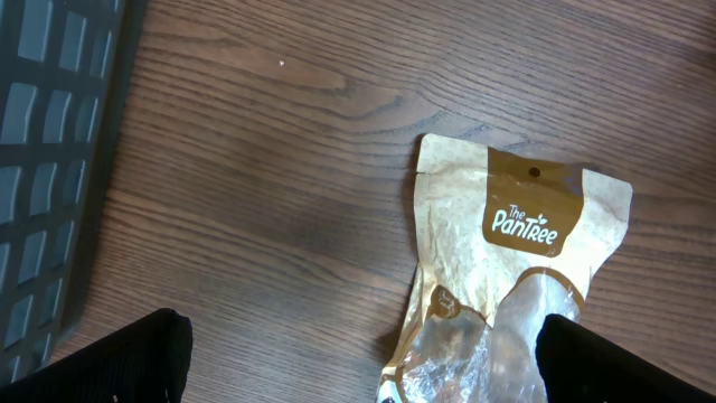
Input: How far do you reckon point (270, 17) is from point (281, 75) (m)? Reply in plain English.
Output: Just about 0.038 m.
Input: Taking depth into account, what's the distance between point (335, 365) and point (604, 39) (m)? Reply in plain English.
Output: ~0.297 m
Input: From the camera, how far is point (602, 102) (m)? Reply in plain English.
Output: Approximately 0.245 m.
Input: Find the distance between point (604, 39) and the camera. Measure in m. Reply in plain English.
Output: Estimated at 0.240 m.
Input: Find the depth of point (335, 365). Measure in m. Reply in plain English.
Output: Maybe 0.275 m.
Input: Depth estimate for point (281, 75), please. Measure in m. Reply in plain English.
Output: Estimated at 0.243 m.
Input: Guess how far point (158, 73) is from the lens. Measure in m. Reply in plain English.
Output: Its depth is about 0.243 m.
